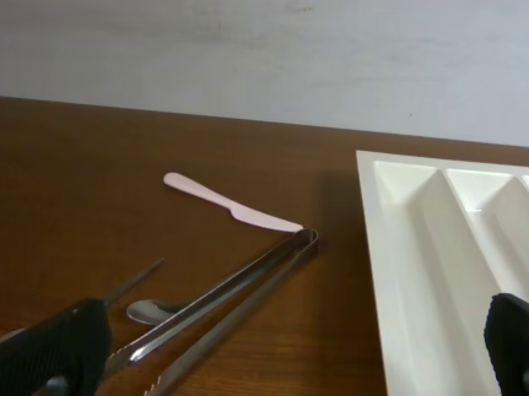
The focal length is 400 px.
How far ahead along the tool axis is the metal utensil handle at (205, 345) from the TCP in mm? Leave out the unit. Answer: 122
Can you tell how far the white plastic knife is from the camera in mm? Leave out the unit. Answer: 407
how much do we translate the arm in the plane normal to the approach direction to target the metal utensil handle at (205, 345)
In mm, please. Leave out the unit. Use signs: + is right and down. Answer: [-65, +152]
